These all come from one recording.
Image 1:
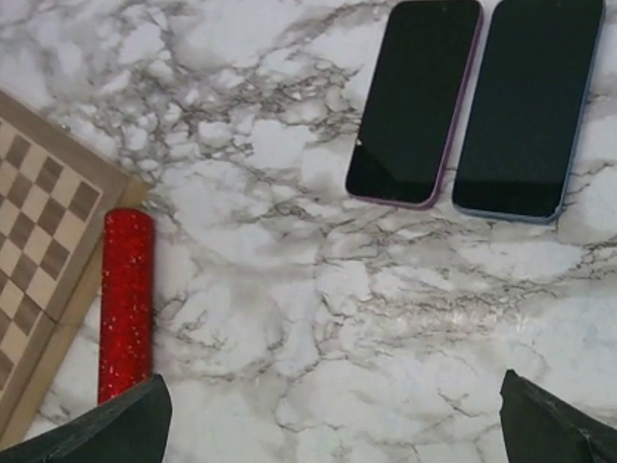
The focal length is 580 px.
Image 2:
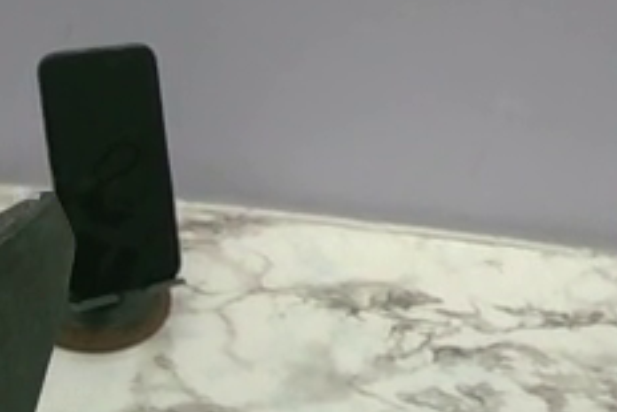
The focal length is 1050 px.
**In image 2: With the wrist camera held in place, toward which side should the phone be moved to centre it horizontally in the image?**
right

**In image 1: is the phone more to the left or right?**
right

